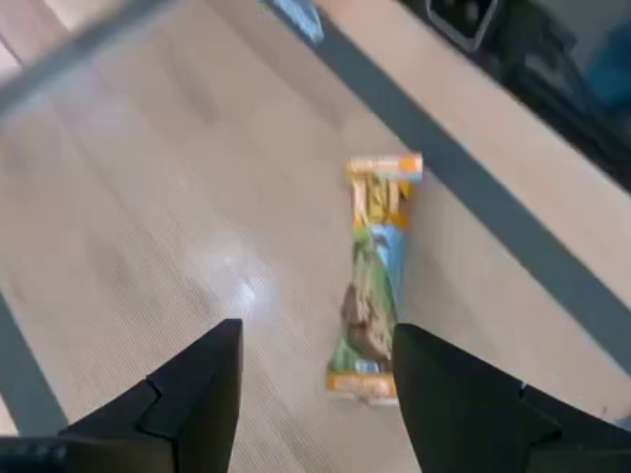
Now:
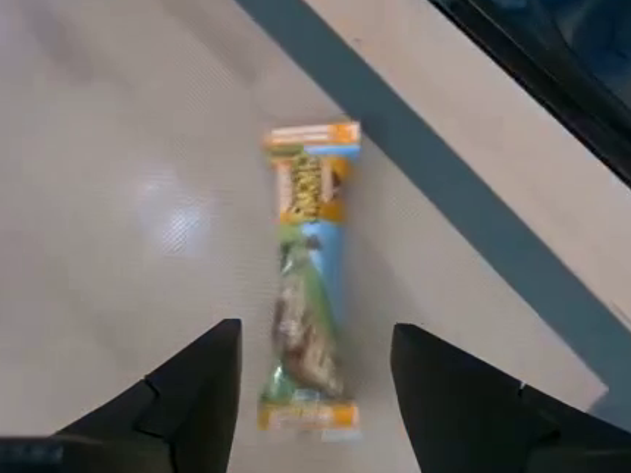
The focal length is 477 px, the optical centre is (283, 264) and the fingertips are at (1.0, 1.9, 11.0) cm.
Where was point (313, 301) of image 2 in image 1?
[377, 287]
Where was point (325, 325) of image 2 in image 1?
[386, 308]
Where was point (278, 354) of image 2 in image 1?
[345, 328]
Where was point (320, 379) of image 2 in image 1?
[380, 352]
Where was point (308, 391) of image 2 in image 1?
[368, 362]
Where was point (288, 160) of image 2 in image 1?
[363, 178]
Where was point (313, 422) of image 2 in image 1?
[372, 390]
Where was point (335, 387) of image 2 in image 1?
[390, 361]
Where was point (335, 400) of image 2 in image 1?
[390, 373]
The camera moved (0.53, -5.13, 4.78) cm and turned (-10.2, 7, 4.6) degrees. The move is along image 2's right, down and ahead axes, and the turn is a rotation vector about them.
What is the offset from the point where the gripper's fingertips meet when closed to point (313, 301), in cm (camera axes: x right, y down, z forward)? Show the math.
Same point in image 1: (377, 287)
Lens distortion: small
With the camera's turn undone = (377, 287) rotated by (10.2, -7, -4.6) degrees = (316, 197)
Shift in y = 197 - 301 = -104 px
Pixels from centre = 197 - 264 = -67 px
Depth = (focal length * move down - pixels from centre * move ahead) / shift = (477 * (-5.13) - (-67) * 4.78) / (-104) = (-2447.01 - (-320.26)) / (-104) = -2126.75 / (-104) = 20.4 cm
Right of the camera = (x - centre x) * depth / focal length = (313 - 283) * 20.4 / 477 = 1.3 cm
Down from the camera = (y - centre y) * depth / focal length = (301 - 264) * 20.4 / 477 = 1.6 cm
Offset = (right, down, depth) - fingertips = (1.3, 1.6, 20.4) - (1.0, 1.9, 11.0) = (0.3, -0.3, 9.4) cm
Between the fingers? no
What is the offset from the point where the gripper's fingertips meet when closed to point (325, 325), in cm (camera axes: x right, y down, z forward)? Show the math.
Same point in image 1: (386, 308)
Lens distortion: small
With the camera's turn undone = (386, 308) rotated by (10.2, -7, -4.6) degrees = (326, 217)
Shift in y = 217 - 325 = -108 px
Pixels from centre = 217 - 264 = -47 px
Depth = (focal length * move down - pixels from centre * move ahead) / shift = (477 * (-5.13) - (-47) * 4.78) / (-108) = (-2447.01 - (-224.66)) / (-108) = -2222.35 / (-108) = 20.6 cm
Right of the camera = (x - centre x) * depth / focal length = (325 - 283) * 20.6 / 477 = 1.8 cm
Down from the camera = (y - centre y) * depth / focal length = (325 - 264) * 20.6 / 477 = 2.6 cm
Offset = (right, down, depth) - fingertips = (1.8, 2.6, 20.6) - (1.0, 1.9, 11.0) = (0.8, 0.7, 9.6) cm
Between the fingers? no
